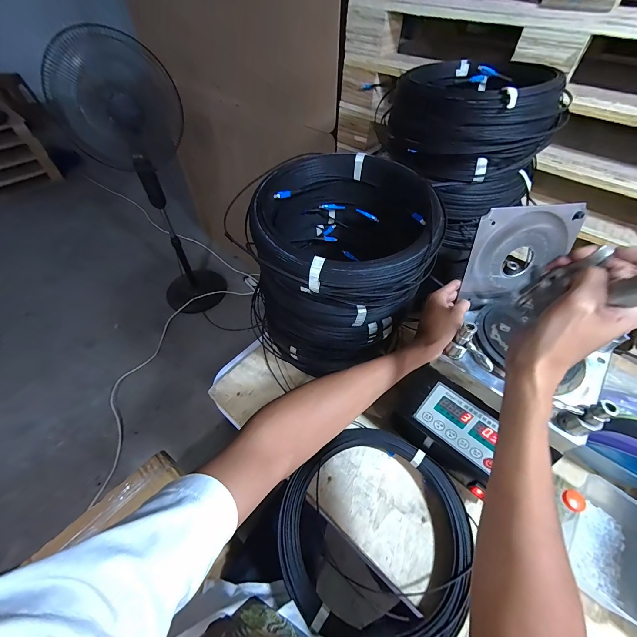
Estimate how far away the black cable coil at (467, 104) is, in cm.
57.7
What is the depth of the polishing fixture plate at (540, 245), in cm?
46.5
